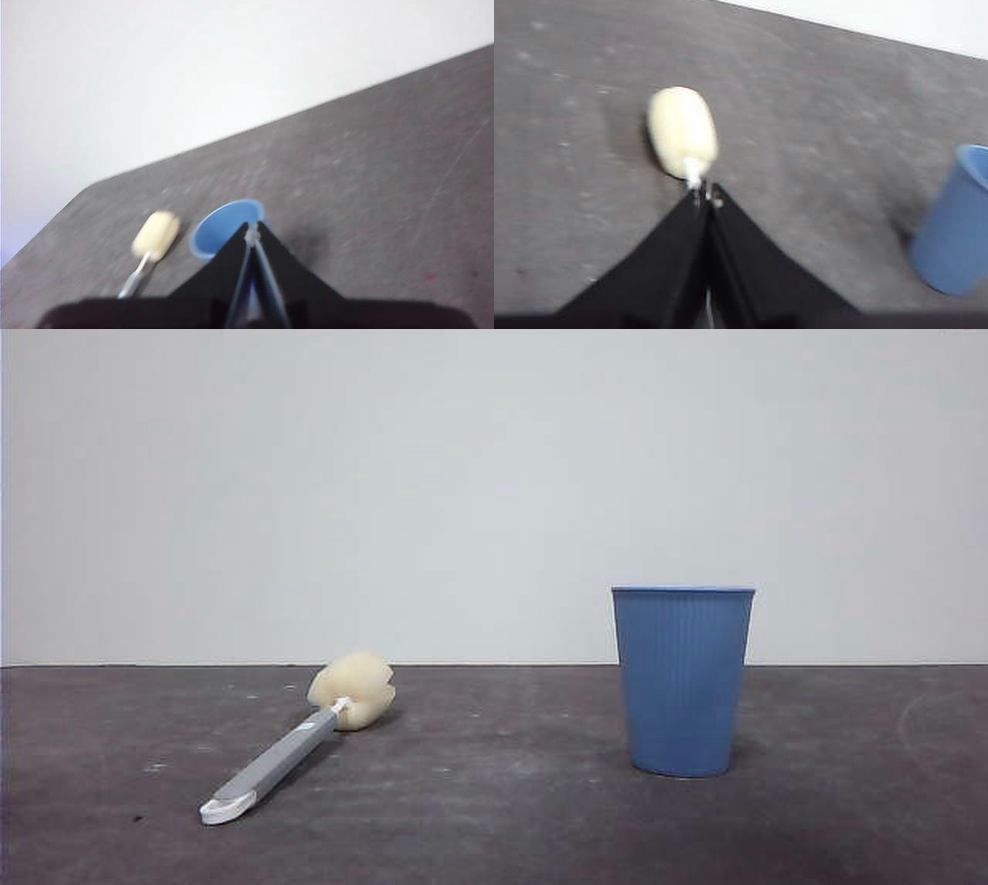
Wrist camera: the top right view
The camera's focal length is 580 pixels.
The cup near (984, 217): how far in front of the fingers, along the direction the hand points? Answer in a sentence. The forward distance from the fingertips along the gripper's axis to the cup near (984, 217) is 27.7 centimetres.
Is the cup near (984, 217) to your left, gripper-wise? No.
